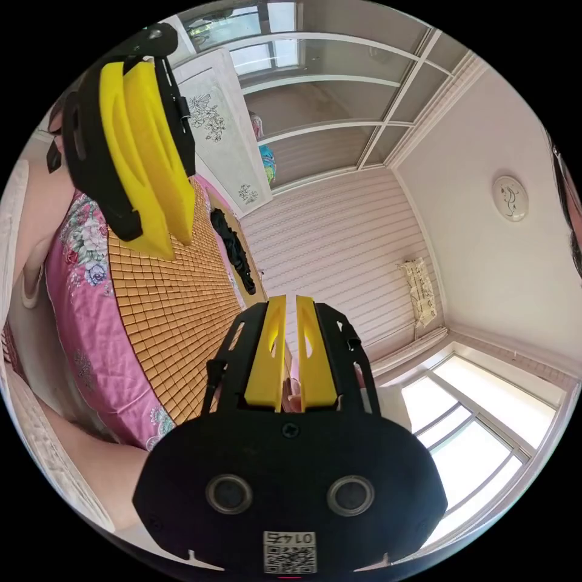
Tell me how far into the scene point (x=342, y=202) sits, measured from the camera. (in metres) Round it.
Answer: 2.3 m
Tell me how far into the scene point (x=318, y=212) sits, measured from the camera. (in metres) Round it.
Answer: 2.3 m
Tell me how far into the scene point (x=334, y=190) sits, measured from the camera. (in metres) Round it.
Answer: 2.3 m
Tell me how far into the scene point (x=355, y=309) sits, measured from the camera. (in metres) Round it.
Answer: 2.5 m
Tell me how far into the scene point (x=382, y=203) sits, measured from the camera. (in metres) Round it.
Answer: 2.3 m
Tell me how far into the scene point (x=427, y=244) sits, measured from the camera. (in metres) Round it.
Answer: 2.3 m
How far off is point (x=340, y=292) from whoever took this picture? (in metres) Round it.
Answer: 2.5 m
